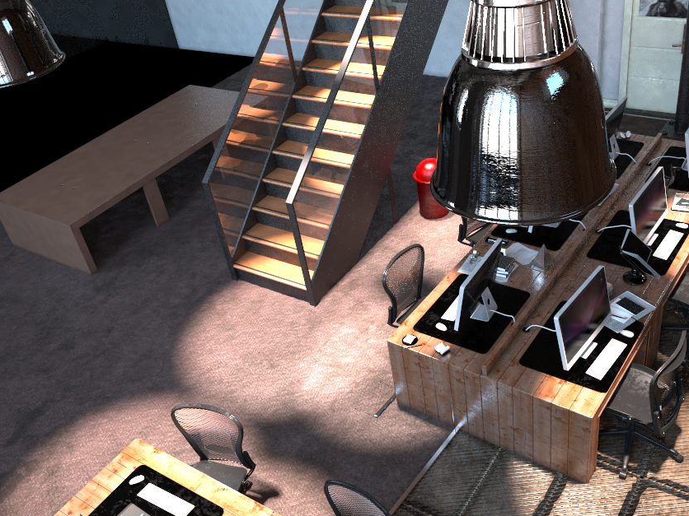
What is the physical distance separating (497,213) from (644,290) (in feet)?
15.9

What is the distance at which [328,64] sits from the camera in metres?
8.37

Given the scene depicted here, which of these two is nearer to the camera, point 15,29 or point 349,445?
point 15,29

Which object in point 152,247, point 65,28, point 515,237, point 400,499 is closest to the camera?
point 400,499

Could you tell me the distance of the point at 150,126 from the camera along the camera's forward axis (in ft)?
34.3

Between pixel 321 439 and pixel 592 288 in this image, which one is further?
pixel 321 439

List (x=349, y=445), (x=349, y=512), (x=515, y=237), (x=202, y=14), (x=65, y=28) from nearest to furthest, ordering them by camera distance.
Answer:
(x=349, y=512) < (x=349, y=445) < (x=515, y=237) < (x=65, y=28) < (x=202, y=14)

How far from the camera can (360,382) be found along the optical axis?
22.0 feet

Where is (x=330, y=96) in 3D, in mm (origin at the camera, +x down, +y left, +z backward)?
(-1578, 132, -7151)

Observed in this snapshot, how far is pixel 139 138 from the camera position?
33.3 ft

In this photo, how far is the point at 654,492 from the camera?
530cm

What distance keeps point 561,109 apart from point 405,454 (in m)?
4.81

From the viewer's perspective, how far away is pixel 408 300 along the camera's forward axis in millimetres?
6733

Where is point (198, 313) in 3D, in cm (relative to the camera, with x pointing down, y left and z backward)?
(61, 158, -792)

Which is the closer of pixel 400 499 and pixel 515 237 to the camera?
pixel 400 499

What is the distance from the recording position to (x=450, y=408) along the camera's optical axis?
5987mm

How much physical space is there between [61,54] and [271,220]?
508 centimetres

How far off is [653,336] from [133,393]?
475cm

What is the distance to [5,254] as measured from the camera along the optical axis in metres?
9.60

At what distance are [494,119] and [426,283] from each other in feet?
20.4

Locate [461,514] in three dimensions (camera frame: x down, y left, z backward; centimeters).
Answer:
(192, -87, -543)

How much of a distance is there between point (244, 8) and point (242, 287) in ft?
25.1

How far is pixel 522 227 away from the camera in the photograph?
6.99 metres
